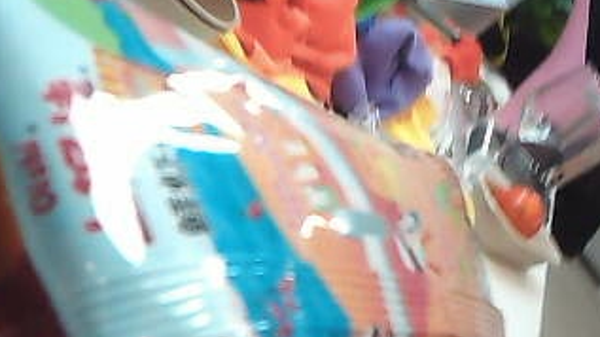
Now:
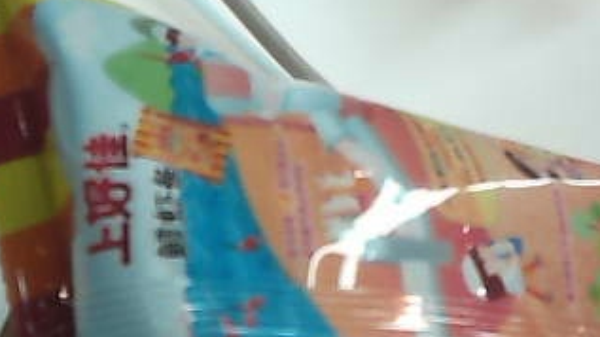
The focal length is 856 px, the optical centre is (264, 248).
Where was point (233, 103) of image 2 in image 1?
moved
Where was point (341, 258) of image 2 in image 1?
moved
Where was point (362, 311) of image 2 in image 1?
moved
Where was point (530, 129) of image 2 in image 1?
hidden
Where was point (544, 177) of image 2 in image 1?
moved
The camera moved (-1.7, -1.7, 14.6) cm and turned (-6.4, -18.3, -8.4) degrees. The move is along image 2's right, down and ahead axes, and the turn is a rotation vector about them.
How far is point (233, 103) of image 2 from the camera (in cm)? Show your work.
Match in image 1: it moved, so can't triangulate
Estimated depth: about 12.2 cm
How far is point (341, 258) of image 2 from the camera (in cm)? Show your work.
Match in image 1: it moved, so can't triangulate
Estimated depth: about 11.5 cm
